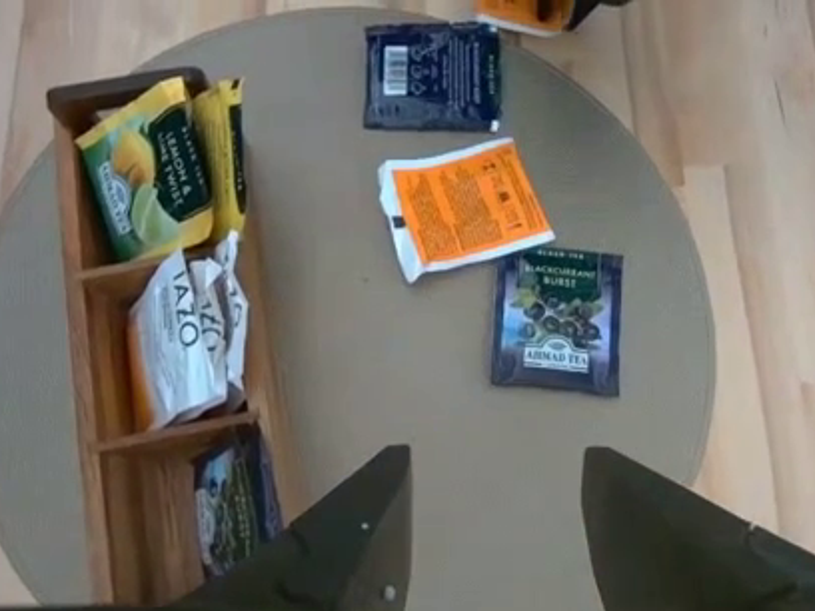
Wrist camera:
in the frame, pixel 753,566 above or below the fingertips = below
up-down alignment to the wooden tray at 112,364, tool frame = 47 mm down
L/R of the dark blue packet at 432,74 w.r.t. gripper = left
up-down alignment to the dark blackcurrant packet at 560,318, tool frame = 38 mm down
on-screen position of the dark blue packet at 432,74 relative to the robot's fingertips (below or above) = above
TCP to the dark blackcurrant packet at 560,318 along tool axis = 218 mm
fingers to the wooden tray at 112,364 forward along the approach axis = 175 mm
